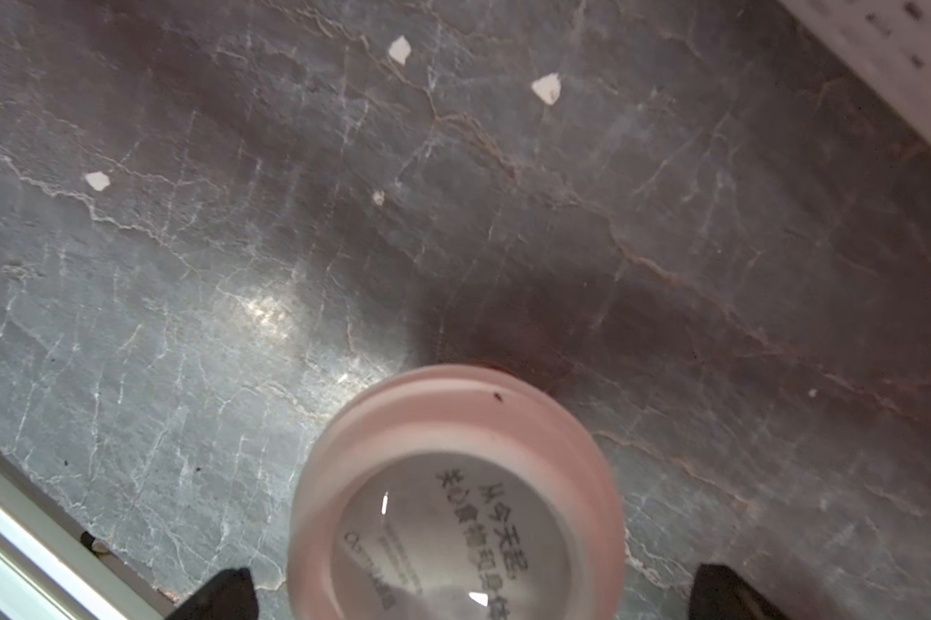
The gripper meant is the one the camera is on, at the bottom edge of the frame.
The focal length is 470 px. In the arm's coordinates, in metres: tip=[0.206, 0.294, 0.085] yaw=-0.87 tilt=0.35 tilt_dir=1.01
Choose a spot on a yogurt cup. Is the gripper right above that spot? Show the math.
Yogurt cup: pixel (457, 552)
Going straight down, the gripper lands at: (473, 569)
Offset right in the image ≈ -0.005 m
Offset up in the image ≈ 0.004 m
Image right, in the arm's axes = (cos(yaw), sin(yaw)) = (cos(-0.87), sin(-0.87)) = (0.645, -0.764)
Image up, in the arm's axes = (-sin(yaw), cos(yaw)) = (0.764, 0.645)
Move = offset right × image right + offset up × image up = -0.005 × (0.645, -0.764) + 0.004 × (0.764, 0.645) = (0.000, 0.006) m
Target = tip + move = (0.206, 0.294) + (0.000, 0.006) = (0.206, 0.300) m
Distance to move = √(0.000² + 0.006²) = 0.006 m
Lined up (within 0.02 m)? 0.006 < 0.02, so yes
